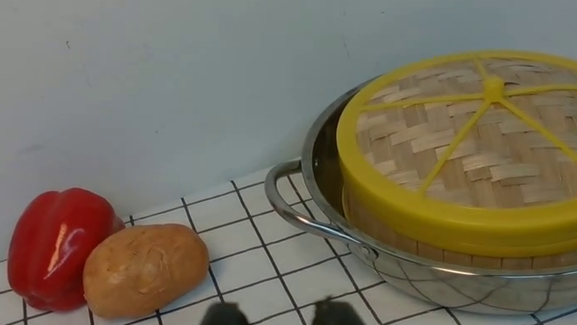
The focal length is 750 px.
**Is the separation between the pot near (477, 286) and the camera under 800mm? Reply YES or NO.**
YES

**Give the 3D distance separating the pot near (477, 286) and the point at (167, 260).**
208mm

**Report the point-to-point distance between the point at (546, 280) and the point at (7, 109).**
404mm

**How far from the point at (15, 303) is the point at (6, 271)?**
37mm

